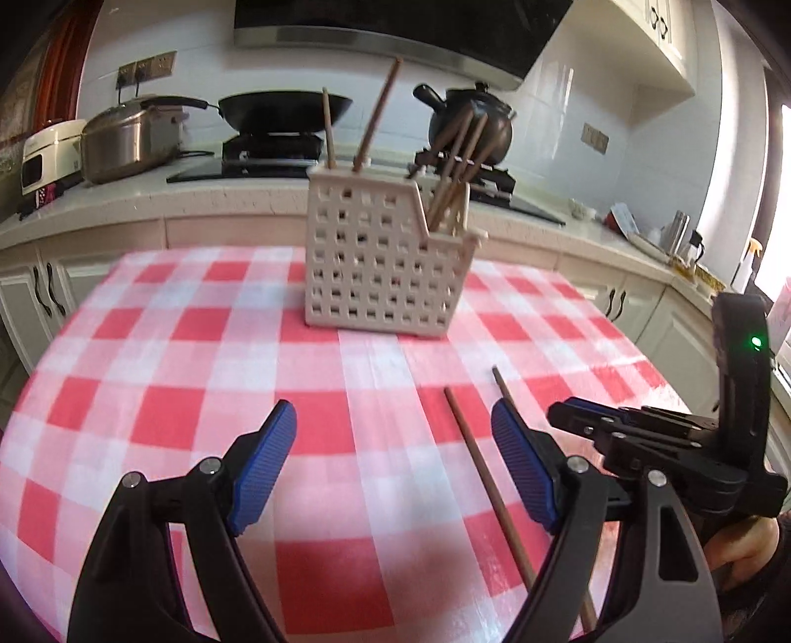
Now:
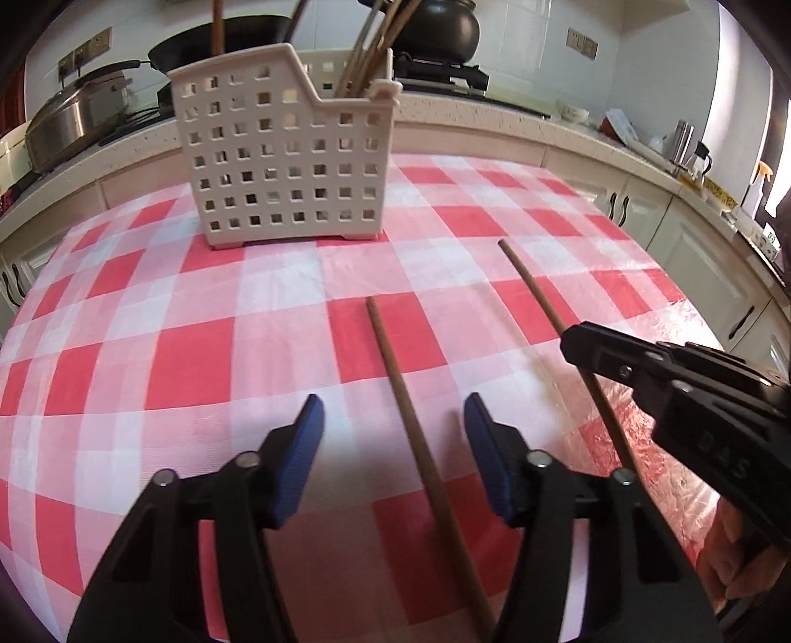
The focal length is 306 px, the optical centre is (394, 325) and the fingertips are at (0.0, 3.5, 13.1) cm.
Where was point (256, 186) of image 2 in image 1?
[362, 286]
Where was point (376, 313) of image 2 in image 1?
[453, 399]
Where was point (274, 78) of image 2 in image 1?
[397, 207]
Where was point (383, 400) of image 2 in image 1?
[464, 457]
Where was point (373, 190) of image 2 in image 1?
[448, 305]
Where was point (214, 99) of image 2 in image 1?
[345, 208]
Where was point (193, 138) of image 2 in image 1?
[318, 234]
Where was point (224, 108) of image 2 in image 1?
[352, 219]
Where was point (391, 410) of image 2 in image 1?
[470, 463]
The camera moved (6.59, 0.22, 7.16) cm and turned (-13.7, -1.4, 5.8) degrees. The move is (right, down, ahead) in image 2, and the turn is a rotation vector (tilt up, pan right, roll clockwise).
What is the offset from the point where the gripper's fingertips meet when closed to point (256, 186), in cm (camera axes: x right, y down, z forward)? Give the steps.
Same point in image 1: (362, 286)
Lens distortion: too large to triangulate
Depth ≈ 17.8 cm
Right of the camera ≈ -9.4 cm
Down from the camera ≈ -9.5 cm
Offset = (right, down, depth) − fingertips = (-9.4, -9.5, 17.8) − (0.0, 3.5, 13.1) = (-9.4, -13.0, 4.7) cm
Would the fingertips close on that exact spot? no
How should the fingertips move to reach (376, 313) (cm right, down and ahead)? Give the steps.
Same point in image 1: (453, 399)
Lens distortion: small
With the camera's turn undone = (453, 399) rotated by (13.7, 1.4, -5.8) degrees = (463, 318)
Parallax in x = 463 − 376 = 87 px
Pixels from centre = 463 − 394 = 69 px
Depth = (focal length × move right − pixels from centre × move ahead) / parallax = (306 × 6.59 − 69 × 7.16) / 87 = (2016.54 − 494.04) / 87 = 1522.5 / 87 = 17.5 cm
Right of the camera = (x − centre x) × depth / focal length = (376 − 394) × 17.5 / 306 = -1.0 cm
Down from the camera = (y − centre y) × depth / focal length = (313 − 325) × 17.5 / 306 = -0.7 cm
Offset = (right, down, depth) − fingertips = (-1.0, -0.7, 17.5) − (0.0, 3.5, 13.1) = (-1.0, -4.2, 4.4) cm
Would the fingertips close on that exact spot? no
